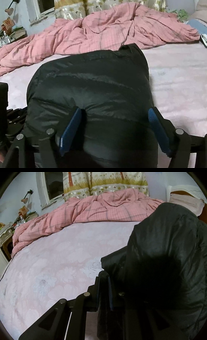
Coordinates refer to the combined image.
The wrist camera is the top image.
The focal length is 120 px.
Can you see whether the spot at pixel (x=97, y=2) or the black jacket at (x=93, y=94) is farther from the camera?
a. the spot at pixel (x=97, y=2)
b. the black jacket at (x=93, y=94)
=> a
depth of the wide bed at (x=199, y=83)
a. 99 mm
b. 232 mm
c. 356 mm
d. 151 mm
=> b
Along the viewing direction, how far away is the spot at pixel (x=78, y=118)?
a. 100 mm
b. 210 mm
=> a
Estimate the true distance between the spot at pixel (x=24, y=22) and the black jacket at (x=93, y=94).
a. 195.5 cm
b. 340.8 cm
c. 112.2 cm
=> a
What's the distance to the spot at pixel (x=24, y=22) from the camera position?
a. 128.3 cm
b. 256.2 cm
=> a
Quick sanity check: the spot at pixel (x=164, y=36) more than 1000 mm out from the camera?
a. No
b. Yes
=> a
